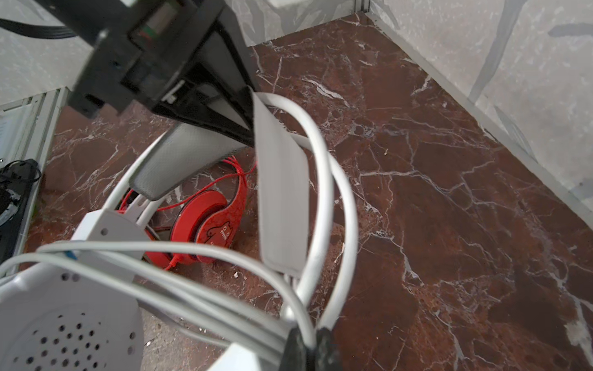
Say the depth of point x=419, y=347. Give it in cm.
It's 27.8cm away.
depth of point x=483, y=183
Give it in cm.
Looks like 36.6cm.
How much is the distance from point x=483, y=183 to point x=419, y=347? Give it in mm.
roughly 221mm
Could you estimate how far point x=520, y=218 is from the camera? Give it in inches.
I'd say 13.1in.
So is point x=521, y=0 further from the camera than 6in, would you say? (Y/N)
Y
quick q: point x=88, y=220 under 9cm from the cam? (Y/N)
N
